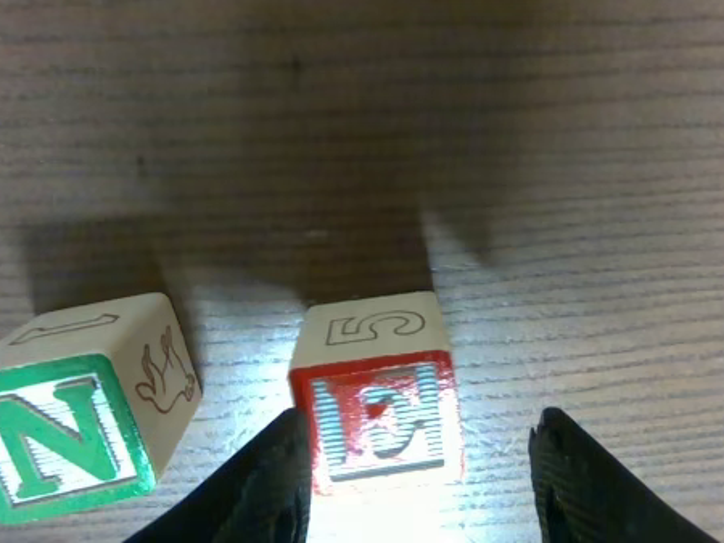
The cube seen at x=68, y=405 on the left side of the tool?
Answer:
yes
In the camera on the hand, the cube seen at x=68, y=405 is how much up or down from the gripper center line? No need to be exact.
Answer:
up 1 centimeter
